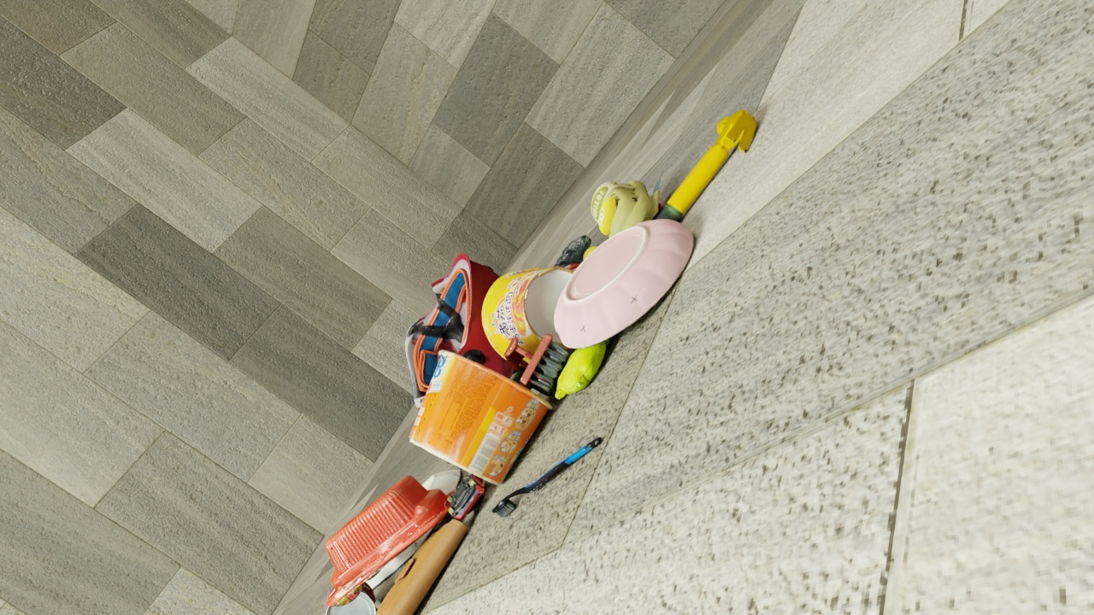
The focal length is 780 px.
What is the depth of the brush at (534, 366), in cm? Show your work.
Edge pixels: (507, 349), (562, 371)
Real size across the view ≈ 7.1 cm
Apparent size = √((562 − 507)² + (371 − 349)²) = 59 px
Depth = focal length × real size / apparent size = 780 × 7.1 / 59 = 93.9 cm
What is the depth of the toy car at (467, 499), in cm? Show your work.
Edge pixels: (477, 476), (453, 518)
Real size across the view ≈ 5.9 cm
Apparent size = √((477 − 453)² + (518 − 476)²) = 48 px
Depth = focal length × real size / apparent size = 780 × 5.9 / 48 = 95.9 cm
